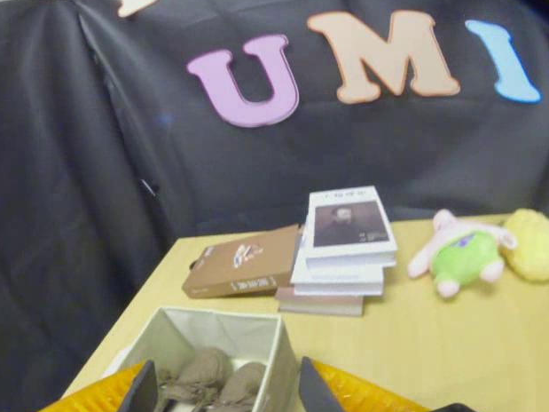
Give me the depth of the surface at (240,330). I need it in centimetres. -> 36
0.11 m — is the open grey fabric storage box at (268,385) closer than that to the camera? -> no
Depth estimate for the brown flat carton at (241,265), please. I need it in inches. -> 24
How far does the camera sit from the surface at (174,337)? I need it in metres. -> 0.39
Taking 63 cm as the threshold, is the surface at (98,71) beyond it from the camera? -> yes
